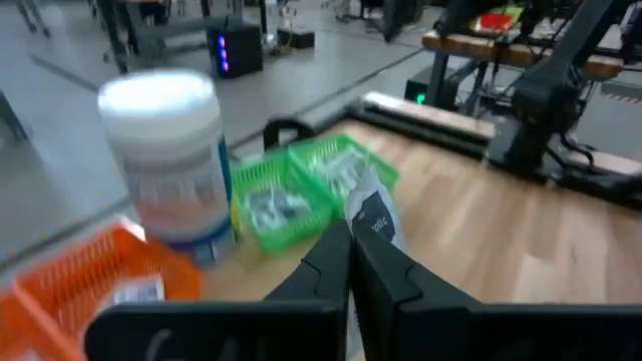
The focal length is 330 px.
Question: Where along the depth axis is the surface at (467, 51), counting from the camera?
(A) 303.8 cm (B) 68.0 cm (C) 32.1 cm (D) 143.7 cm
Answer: D

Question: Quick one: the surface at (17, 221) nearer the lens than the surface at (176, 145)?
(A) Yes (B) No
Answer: B

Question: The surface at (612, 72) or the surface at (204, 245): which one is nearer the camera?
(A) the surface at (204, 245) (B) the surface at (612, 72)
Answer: A

